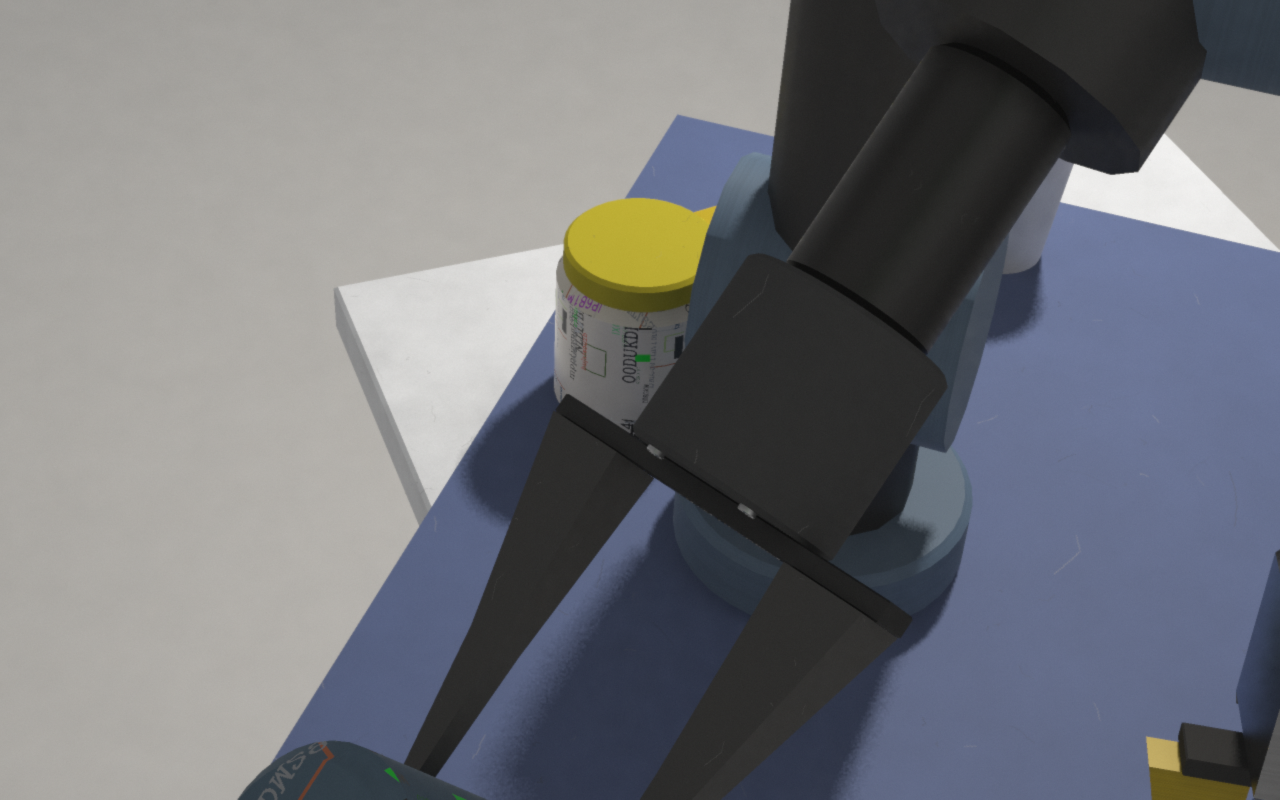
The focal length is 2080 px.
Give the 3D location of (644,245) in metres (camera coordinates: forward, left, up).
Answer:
(0.972, -0.002, 0.072)

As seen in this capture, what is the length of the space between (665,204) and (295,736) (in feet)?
1.02

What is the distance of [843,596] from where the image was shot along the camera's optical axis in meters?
0.48

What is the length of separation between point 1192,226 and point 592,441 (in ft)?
2.34

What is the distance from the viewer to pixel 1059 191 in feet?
3.59

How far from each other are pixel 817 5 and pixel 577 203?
73.23 inches

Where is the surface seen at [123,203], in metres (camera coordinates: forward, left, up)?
(2.585, 0.643, 0.245)

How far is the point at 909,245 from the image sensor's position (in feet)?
1.65

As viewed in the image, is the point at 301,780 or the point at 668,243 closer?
the point at 301,780

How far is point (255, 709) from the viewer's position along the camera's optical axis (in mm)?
1981

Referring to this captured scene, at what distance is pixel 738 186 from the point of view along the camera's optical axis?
851 millimetres

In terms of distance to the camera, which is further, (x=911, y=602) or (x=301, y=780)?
(x=911, y=602)

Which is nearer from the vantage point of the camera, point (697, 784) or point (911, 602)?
point (697, 784)

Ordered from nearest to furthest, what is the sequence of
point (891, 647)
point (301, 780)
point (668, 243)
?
point (301, 780) < point (891, 647) < point (668, 243)

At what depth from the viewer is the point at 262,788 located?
48.5 centimetres

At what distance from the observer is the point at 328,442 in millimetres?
2269

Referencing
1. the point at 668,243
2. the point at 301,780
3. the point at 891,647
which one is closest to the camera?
the point at 301,780

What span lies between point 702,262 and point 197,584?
136.6 centimetres

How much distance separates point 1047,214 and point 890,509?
0.840 feet

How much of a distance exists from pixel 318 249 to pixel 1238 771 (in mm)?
2053

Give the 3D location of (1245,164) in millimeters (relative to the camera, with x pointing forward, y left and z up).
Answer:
(2754, -803, 312)

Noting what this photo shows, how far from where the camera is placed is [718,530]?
916 millimetres

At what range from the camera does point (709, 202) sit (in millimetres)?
1163
